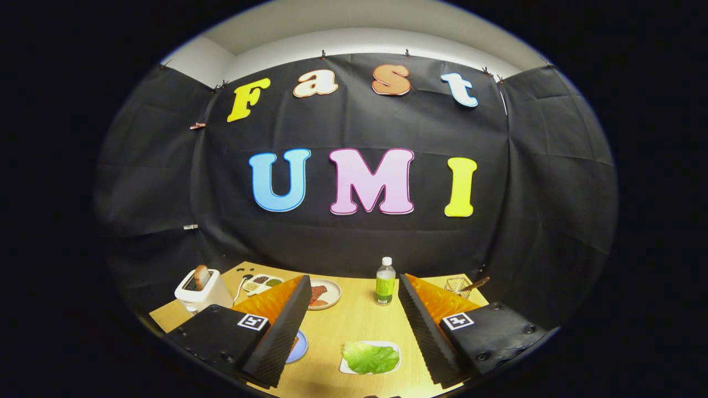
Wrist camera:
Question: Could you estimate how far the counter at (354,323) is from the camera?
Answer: The depth is 45.8cm.

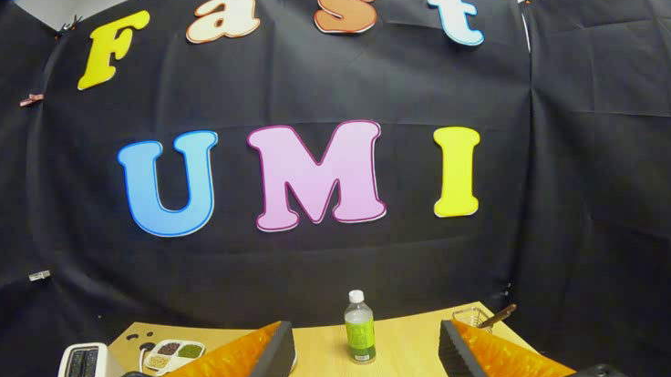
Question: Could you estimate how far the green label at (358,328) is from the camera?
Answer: The depth is 56.2cm.

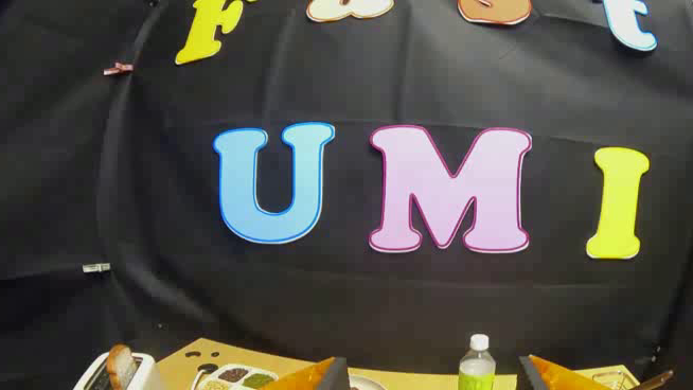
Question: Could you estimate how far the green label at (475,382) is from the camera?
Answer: The depth is 46.1cm.

